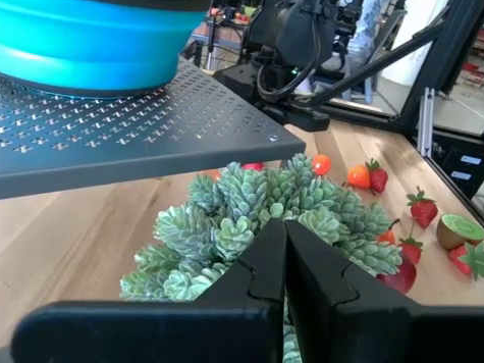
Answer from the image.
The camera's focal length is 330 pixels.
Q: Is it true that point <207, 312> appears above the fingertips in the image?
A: No
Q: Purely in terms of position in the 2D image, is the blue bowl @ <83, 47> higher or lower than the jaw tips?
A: Higher
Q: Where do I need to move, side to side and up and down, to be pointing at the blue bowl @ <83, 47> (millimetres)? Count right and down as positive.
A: (-116, -65)
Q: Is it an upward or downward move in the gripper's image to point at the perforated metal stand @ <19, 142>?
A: up
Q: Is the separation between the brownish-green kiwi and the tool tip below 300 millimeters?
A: No
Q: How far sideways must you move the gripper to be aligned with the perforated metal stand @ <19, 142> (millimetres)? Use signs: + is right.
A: -135
